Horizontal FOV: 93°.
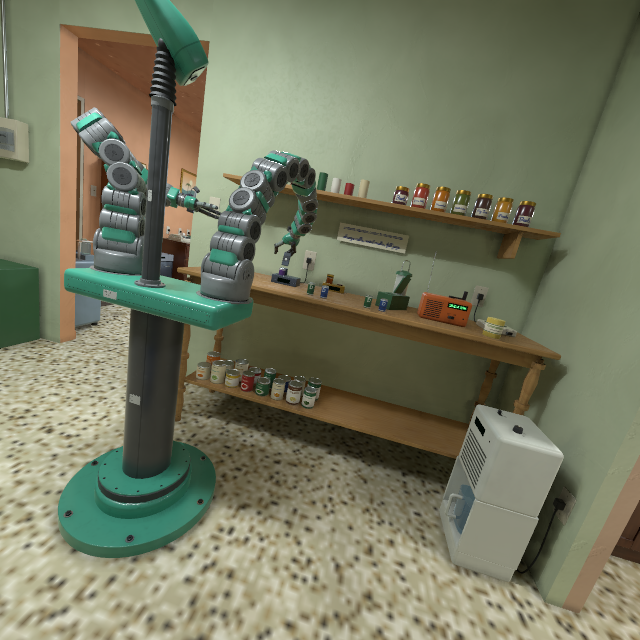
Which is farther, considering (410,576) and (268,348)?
(268,348)

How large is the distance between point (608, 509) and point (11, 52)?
3.87 m

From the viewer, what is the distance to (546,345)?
1.47 meters

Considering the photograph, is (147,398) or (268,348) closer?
(147,398)

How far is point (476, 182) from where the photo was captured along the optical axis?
161.7 cm

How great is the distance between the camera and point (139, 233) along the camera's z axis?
108.9 cm

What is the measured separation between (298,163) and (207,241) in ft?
3.49

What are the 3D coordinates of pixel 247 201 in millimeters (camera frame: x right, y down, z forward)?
(-236, -385, 988)

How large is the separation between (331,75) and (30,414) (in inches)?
92.84

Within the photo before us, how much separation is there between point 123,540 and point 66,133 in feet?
8.08

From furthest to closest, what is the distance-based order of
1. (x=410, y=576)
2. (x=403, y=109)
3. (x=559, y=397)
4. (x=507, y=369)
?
(x=507, y=369) → (x=403, y=109) → (x=559, y=397) → (x=410, y=576)

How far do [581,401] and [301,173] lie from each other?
1386 mm

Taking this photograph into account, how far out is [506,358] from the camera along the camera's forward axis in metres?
1.33

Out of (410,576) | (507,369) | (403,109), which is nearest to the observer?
(410,576)

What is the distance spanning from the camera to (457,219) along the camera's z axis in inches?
58.50

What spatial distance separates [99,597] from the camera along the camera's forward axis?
0.88 m

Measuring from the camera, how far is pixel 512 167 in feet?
5.17

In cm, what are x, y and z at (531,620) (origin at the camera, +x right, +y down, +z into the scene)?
(73.2, 104.0, 105.3)

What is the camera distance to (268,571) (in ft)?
3.40

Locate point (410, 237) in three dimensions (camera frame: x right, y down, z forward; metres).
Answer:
(0.515, -0.469, 1.729)

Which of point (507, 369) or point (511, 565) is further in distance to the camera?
point (507, 369)

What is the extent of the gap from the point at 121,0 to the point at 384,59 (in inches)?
62.07

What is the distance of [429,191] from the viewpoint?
1.54 metres
